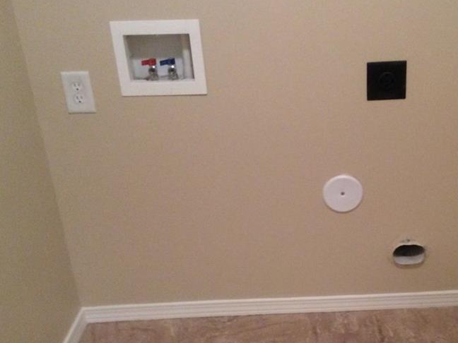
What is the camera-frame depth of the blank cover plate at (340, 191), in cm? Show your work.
Edge pixels: (322, 193), (363, 193)
True size across the view ≈ 12.9 cm
Apparent size = 363 − 322 = 41 px
Focal length ≈ 670 px
Distance = focal length × true size / apparent size = 670 × 12.9 / 41 = 210.8 cm
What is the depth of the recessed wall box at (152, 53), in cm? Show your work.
Edge pixels: (114, 58), (203, 58)
True size across the view ≈ 25.7 cm
Apparent size = 203 − 114 = 89 px
Distance = focal length × true size / apparent size = 670 × 25.7 / 89 = 193.5 cm
